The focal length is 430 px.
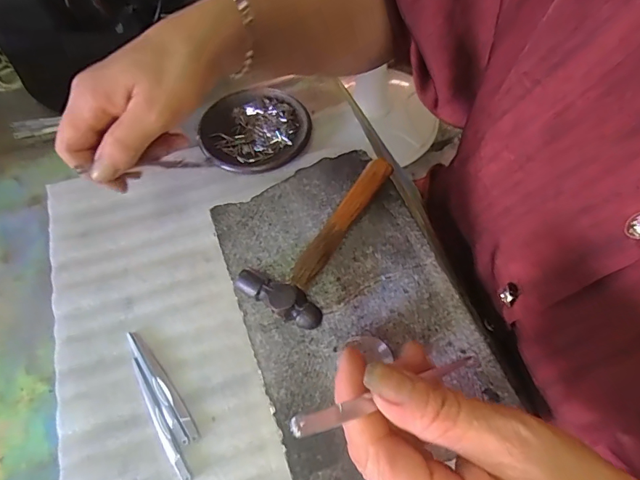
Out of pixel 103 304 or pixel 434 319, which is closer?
pixel 434 319

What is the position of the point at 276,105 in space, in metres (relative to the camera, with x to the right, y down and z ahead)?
(-0.047, -0.144, 0.463)

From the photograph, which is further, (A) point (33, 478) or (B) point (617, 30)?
(A) point (33, 478)

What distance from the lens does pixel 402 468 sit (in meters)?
0.151

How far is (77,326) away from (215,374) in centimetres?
12.7

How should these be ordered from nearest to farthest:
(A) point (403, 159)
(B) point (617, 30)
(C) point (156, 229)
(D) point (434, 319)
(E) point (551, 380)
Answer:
(B) point (617, 30) < (E) point (551, 380) < (D) point (434, 319) < (C) point (156, 229) < (A) point (403, 159)

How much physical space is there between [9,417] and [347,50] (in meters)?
0.395

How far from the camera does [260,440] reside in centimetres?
30.8

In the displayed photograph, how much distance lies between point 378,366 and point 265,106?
0.369m

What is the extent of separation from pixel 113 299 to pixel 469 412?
0.314m

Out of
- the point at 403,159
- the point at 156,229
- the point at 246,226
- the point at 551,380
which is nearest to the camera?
the point at 551,380

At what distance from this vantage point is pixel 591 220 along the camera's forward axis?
222 millimetres

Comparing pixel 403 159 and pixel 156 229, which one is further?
pixel 403 159

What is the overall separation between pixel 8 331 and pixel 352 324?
29.5 cm

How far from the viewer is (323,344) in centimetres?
28.9

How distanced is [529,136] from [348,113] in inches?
10.13

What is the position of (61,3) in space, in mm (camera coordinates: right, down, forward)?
(-308, -280, 512)

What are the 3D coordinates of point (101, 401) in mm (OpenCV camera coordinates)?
(-168, 124, 321)

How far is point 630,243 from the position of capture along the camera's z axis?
0.666ft

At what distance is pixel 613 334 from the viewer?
21.5 cm

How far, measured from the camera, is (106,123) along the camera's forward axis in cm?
26.7

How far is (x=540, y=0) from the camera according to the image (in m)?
0.246

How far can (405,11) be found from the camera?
323 millimetres
